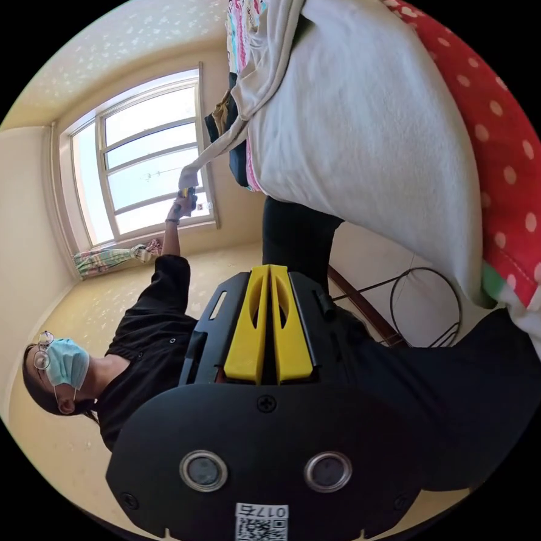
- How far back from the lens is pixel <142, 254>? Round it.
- around 1.69 metres
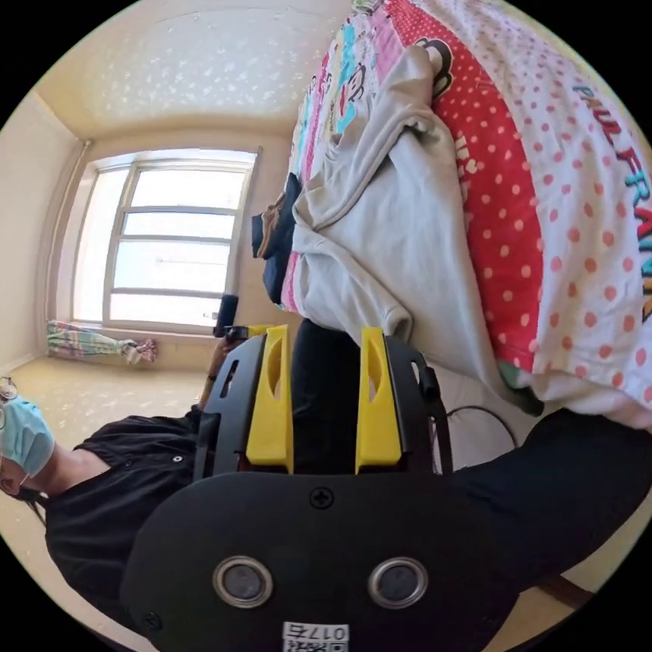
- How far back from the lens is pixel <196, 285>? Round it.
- around 1.93 metres
